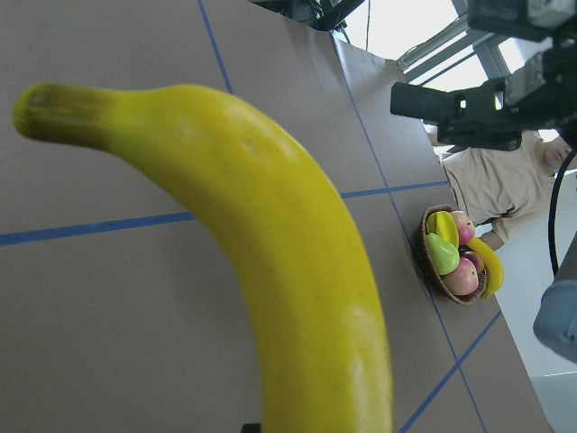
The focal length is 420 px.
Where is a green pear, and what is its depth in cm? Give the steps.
Location: (444, 253)
Edges: (437, 235), (451, 272)
Apparent span = sqrt((451 - 437)**2 + (272 - 235)**2) = 40 px
Actual span ~ 8.3 cm
Depth = focal length * actual span / apparent span = 420 * 8.3 / 40 = 87.2 cm
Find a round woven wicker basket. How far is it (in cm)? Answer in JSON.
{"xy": [424, 257], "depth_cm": 89.5}
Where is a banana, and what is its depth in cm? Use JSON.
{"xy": [235, 169], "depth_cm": 11.7}
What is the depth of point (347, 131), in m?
0.892
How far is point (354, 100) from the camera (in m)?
0.970
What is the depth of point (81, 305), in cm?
38.3
